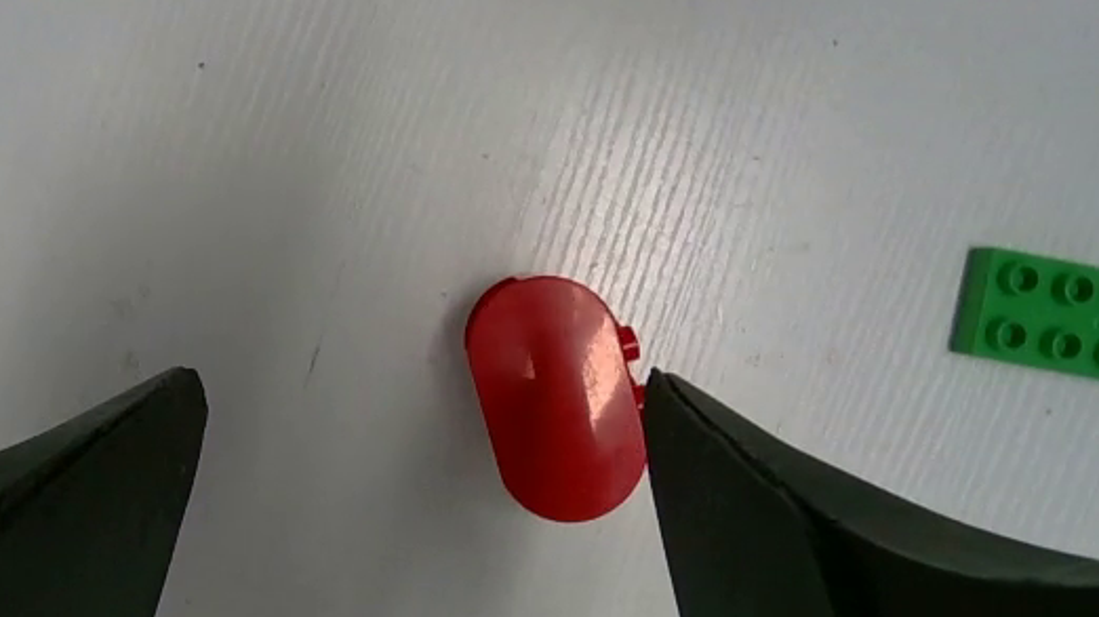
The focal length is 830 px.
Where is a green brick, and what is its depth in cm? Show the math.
Pixel: (1032, 310)
Edges: (1037, 368), (1058, 261)
Size in pixels = √((1058 - 1037)² + (368 - 261)²) = 109 px
Actual size ≈ 3.1 cm
Distance from the camera = focal length · actual size / size in pixels = 830 · 3.1 / 109 = 23.6 cm
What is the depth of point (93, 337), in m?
0.236
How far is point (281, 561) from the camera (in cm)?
24.0
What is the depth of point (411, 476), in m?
0.239
